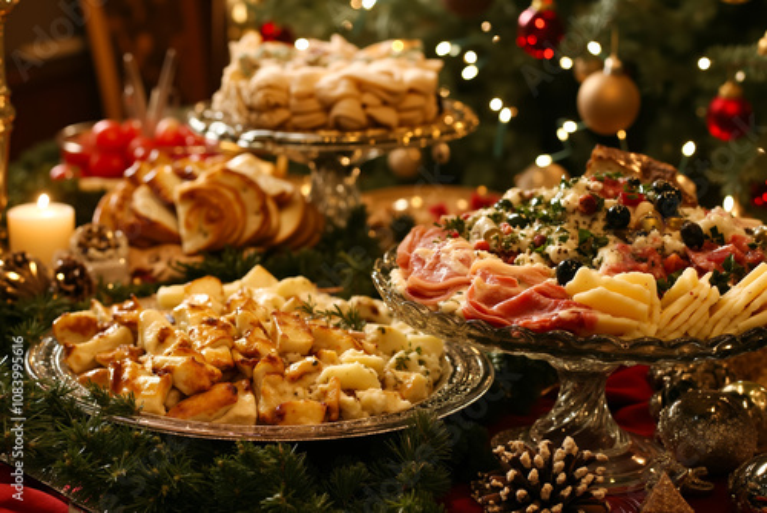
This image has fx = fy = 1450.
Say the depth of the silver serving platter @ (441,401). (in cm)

approximately 108.1 centimetres

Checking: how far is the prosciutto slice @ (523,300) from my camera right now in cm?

approximately 103.9 centimetres

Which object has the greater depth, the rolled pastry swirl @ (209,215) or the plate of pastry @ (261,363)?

the rolled pastry swirl

